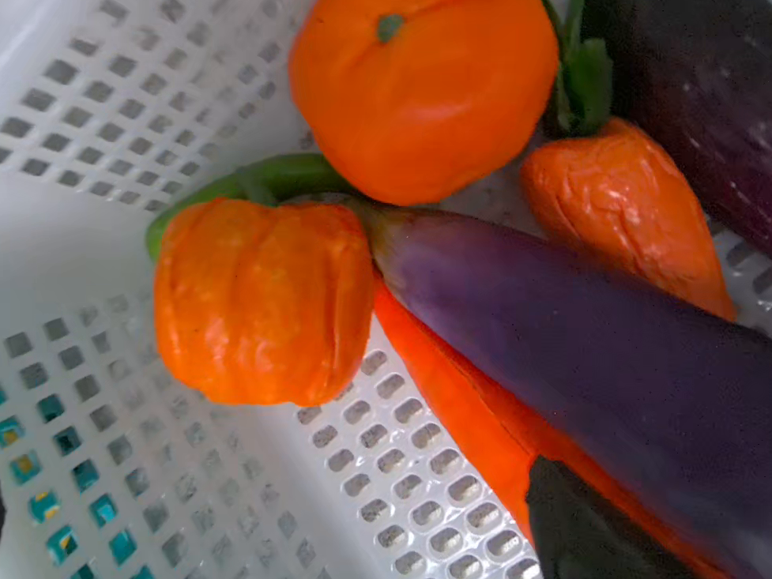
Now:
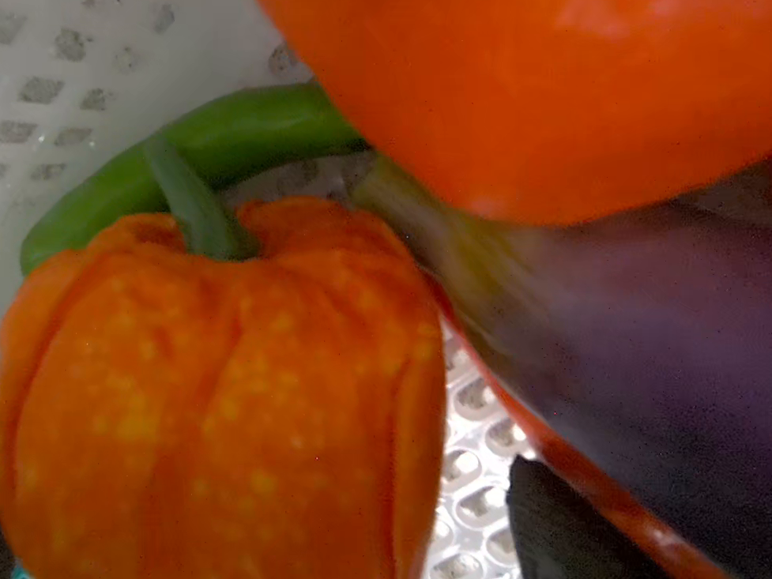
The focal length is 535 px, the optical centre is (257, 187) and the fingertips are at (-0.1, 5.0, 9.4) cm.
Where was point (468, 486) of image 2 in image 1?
[380, 374]
